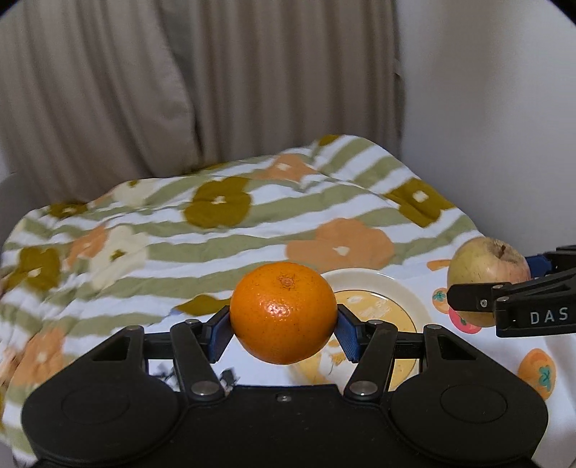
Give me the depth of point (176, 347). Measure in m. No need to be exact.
0.08m.
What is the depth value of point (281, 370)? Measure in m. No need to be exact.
0.31m.
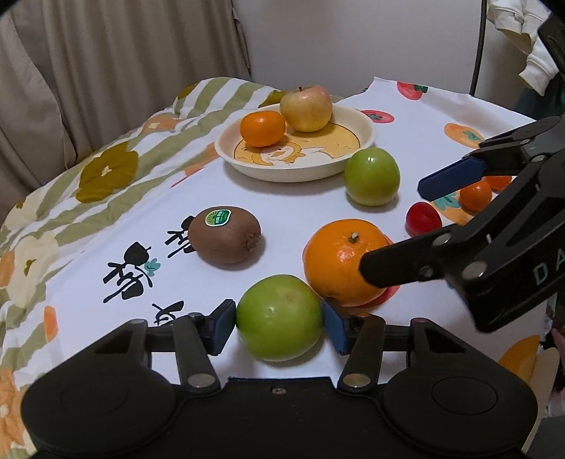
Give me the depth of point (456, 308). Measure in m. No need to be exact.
0.16m.
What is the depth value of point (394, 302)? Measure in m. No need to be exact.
0.18m.
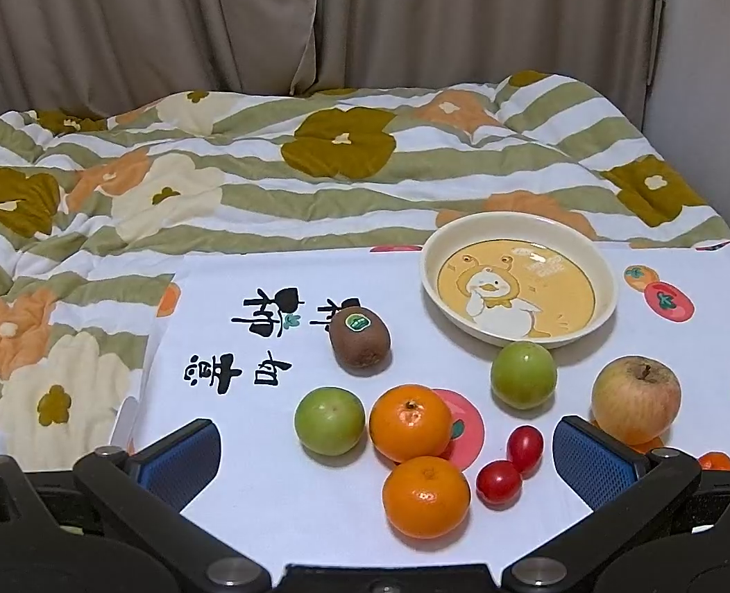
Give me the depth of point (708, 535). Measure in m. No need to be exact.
0.06m.
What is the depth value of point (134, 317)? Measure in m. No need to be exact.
0.80m.
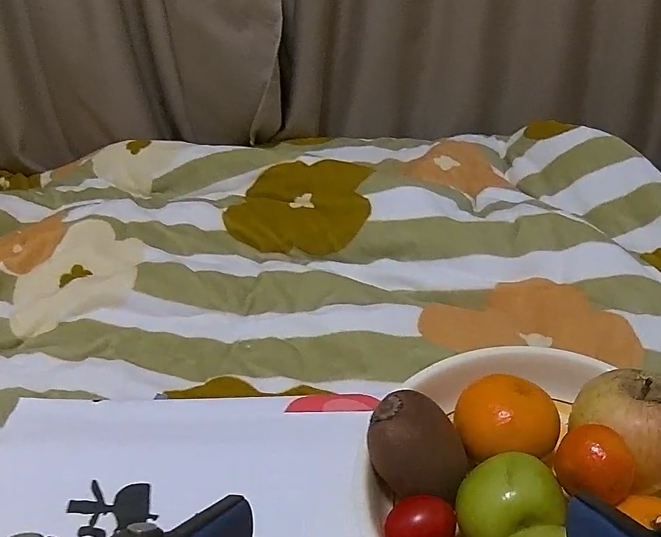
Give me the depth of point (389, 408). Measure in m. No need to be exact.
0.25m.
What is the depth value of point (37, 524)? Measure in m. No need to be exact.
0.27m.
